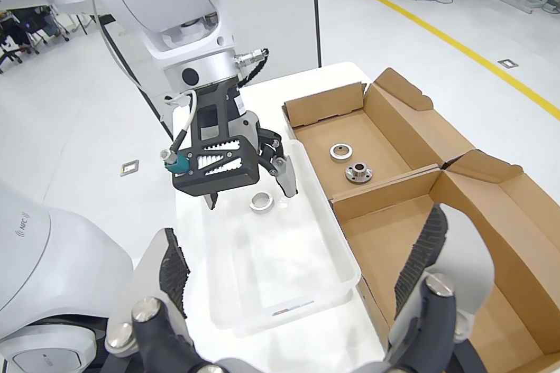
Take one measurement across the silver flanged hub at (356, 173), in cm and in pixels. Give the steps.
True size ≈ 5.5 cm
Endpoints: (345, 173), (372, 173)
Size in pixels = 372 − 345 = 27 px
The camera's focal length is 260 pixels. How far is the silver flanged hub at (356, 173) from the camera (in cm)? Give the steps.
Distance = focal length × true size / size in pixels = 260 × 5.5 / 27 = 53.0 cm
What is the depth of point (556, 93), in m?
1.671
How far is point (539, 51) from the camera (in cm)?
200.2
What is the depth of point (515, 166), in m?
0.530
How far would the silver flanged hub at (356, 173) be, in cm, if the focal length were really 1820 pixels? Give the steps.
Distance = focal length × true size / size in pixels = 1820 × 5.5 / 27 = 370.7 cm
